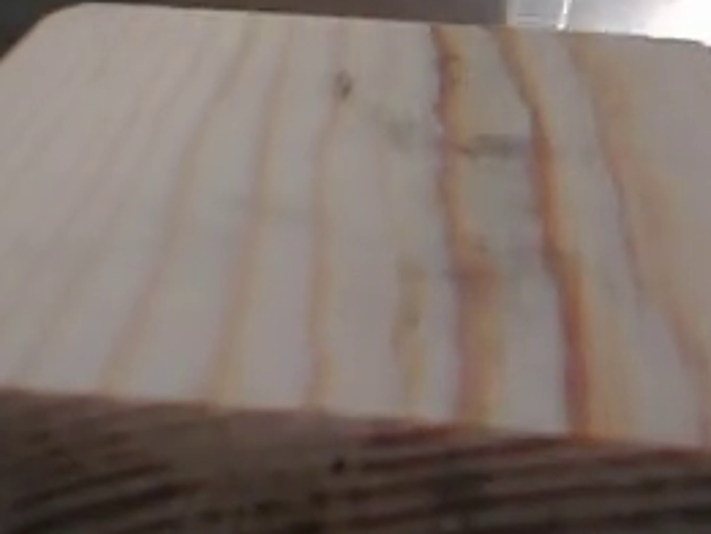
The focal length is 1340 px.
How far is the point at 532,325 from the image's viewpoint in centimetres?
9.0

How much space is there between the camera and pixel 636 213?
0.10 m

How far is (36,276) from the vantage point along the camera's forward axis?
92 millimetres

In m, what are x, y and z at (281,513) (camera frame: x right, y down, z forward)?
(-0.005, 0.015, 0.085)

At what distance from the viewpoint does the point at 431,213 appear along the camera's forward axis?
102mm

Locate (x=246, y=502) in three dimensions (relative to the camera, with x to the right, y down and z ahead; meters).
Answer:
(-0.007, 0.015, 0.086)

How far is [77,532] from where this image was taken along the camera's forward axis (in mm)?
86

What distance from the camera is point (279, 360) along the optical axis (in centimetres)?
8.5

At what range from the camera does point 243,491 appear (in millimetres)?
85

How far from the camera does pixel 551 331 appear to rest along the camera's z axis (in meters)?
0.09

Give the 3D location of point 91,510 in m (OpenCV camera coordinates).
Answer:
(-0.017, 0.015, 0.085)

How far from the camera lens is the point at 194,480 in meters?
0.09
